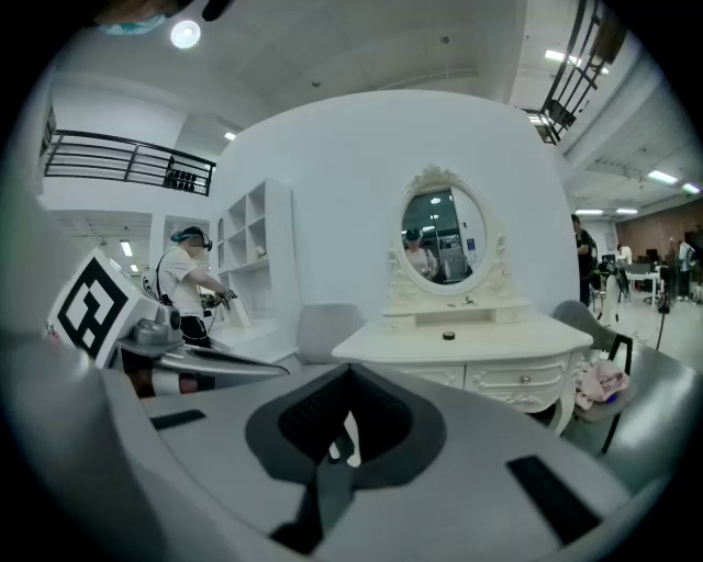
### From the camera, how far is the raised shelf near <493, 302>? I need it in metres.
0.648 m.

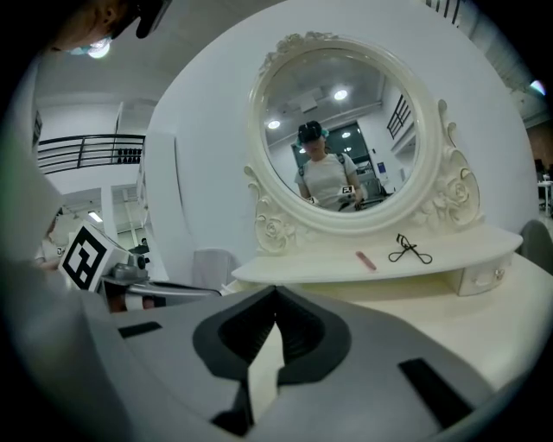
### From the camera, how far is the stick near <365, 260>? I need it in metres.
0.242 m.

